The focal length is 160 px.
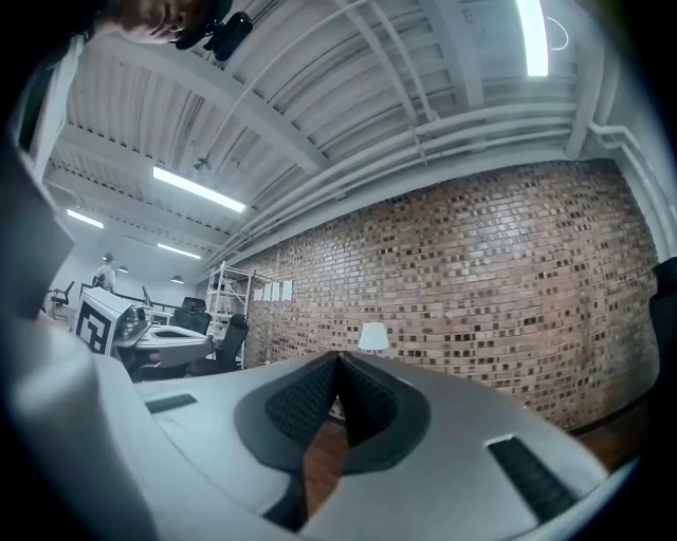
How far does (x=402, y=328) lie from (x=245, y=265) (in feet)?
10.878

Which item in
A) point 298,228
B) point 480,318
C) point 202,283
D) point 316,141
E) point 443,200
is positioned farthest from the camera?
point 202,283

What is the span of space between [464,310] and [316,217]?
1958mm

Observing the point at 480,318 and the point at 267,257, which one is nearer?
the point at 480,318

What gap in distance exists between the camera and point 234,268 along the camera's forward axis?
258.0 centimetres

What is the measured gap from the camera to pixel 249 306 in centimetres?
267.6

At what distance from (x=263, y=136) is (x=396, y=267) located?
5.392 ft

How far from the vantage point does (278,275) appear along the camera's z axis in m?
2.315

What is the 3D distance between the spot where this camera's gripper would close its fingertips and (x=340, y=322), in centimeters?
147.7

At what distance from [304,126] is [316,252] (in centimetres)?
139.8

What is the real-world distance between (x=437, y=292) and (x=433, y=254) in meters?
0.306

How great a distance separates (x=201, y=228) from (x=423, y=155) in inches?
165.23

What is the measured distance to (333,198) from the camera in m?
2.005

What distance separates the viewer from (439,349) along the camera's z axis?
969 millimetres

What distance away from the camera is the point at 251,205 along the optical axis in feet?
7.835

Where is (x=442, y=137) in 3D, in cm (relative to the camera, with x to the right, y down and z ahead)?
(84.1, -107.2, 92.7)

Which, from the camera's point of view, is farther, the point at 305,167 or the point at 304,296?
the point at 304,296

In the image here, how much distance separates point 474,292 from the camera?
92.4 cm

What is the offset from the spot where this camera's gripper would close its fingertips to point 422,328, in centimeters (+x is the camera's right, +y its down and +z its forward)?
(63.9, 38.5, 97.4)

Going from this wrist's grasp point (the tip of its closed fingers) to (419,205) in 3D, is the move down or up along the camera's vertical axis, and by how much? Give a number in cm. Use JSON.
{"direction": "up", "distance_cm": 65.0}

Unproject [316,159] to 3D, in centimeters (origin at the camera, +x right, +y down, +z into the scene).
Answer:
(-22.7, -115.6, 144.9)

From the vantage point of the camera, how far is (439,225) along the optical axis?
117.4 cm

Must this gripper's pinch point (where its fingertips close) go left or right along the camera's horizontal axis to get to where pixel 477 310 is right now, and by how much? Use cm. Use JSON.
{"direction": "right", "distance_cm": 97.3}

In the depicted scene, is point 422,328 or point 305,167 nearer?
point 422,328

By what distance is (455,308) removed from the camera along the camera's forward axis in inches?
38.52

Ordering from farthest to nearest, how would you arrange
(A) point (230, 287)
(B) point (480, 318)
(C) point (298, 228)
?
(A) point (230, 287)
(C) point (298, 228)
(B) point (480, 318)

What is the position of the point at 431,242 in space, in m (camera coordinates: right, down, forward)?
(0.759, -0.228, 1.191)
